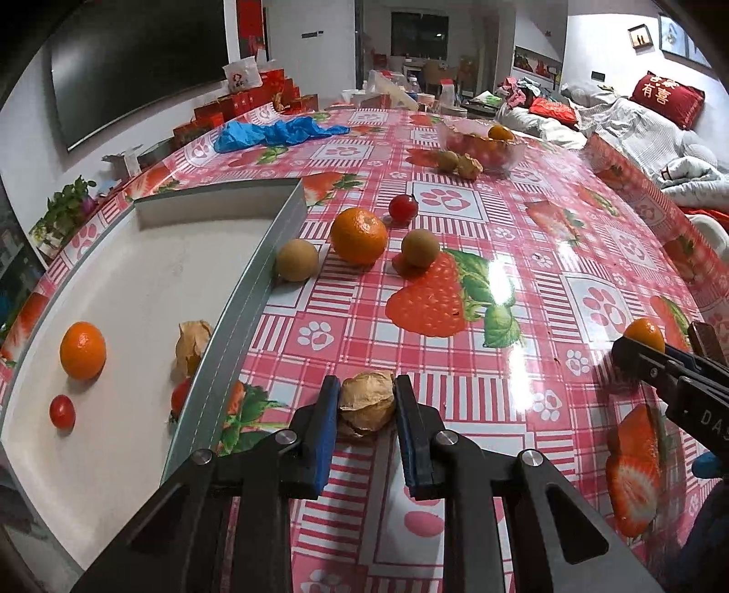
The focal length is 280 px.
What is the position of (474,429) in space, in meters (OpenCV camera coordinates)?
(0.050, 0.054, 0.116)

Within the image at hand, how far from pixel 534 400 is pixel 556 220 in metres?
0.21

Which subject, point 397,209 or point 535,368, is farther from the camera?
point 397,209

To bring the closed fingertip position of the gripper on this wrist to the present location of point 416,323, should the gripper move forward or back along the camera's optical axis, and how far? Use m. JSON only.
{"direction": "forward", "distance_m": 0.025}

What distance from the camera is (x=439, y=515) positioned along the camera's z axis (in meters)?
0.09

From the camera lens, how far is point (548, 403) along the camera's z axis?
0.396ft

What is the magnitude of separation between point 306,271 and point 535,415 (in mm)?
152

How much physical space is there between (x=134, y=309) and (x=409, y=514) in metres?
0.22

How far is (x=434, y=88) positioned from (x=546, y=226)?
4.92 meters

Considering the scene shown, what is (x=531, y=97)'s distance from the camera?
64.06 inches

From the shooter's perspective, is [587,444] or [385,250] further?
[385,250]

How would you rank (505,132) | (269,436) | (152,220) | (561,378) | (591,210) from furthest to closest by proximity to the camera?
(505,132) > (591,210) > (152,220) > (561,378) > (269,436)

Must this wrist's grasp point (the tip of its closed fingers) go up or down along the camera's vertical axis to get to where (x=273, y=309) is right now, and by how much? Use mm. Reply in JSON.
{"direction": "up", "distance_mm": 36}

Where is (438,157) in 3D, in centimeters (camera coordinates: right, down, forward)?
(8.4, -18.3, 28.9)

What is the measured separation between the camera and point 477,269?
0.604ft

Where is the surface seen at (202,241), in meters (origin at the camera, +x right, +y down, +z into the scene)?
(-0.140, -0.060, 0.205)

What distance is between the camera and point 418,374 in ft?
0.44

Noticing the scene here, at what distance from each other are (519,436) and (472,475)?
7.2 centimetres

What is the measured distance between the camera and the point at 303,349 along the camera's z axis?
145mm

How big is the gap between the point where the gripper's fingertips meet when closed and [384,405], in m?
0.03

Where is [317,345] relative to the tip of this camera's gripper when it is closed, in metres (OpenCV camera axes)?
(-0.026, -0.017, 0.016)

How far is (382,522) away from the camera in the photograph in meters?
0.09

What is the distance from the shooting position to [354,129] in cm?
42.3

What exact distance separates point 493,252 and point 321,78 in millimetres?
4730

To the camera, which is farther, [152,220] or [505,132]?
[505,132]

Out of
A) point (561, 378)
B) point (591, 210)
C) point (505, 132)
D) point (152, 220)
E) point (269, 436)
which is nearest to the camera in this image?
point (269, 436)

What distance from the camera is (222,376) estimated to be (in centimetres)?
11.5
